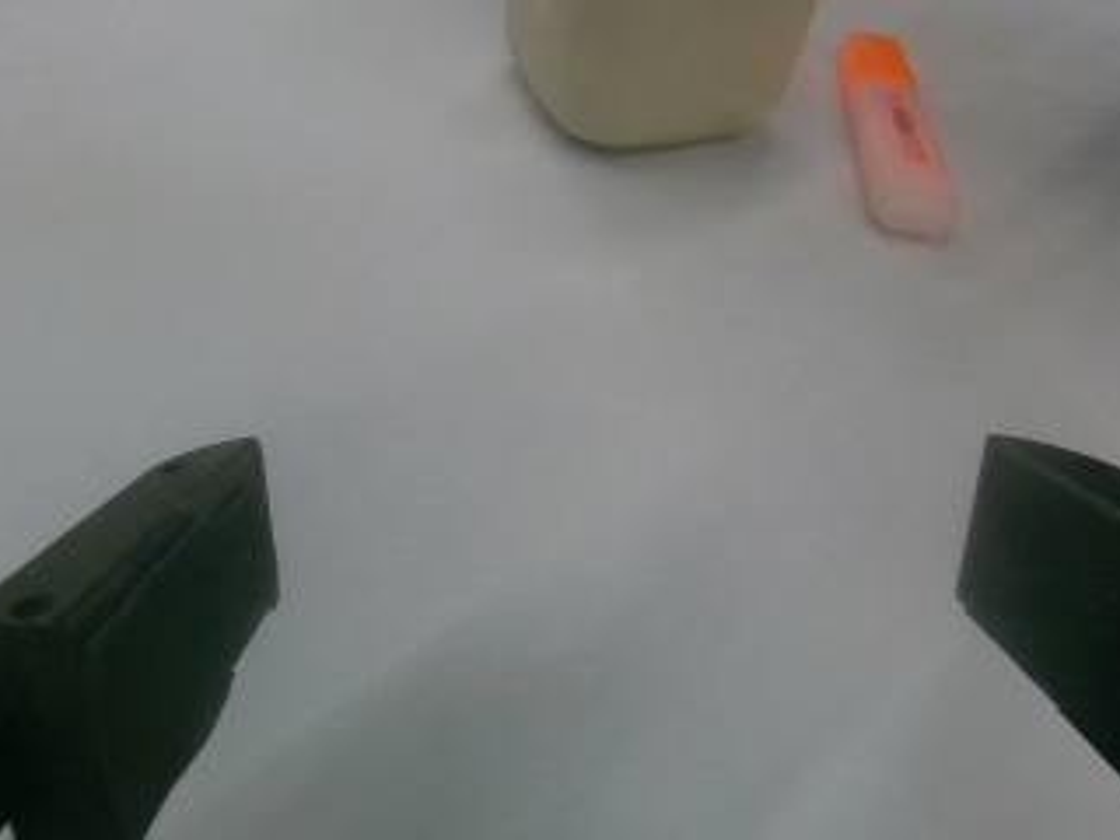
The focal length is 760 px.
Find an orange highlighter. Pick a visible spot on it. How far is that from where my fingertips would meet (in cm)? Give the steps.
Where the fingertips would meet: pixel (608, 471), depth ~ 11.4 cm
Orange highlighter: pixel (911, 201), depth ~ 22.5 cm
Ahead = object depth - fingertip depth = 22.5 - 11.4 = 11.1 cm
Right of the fingertips ~ 10.0 cm
Down from the fingertips ~ -7.3 cm
Distance = sqrt(ahead**2 + right**2 + down**2) = sqrt(11.1**2 + 10.0**2 + (-7.3)**2) = 16.6 cm
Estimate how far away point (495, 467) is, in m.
0.163
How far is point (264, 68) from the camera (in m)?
0.259
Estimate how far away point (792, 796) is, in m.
0.127
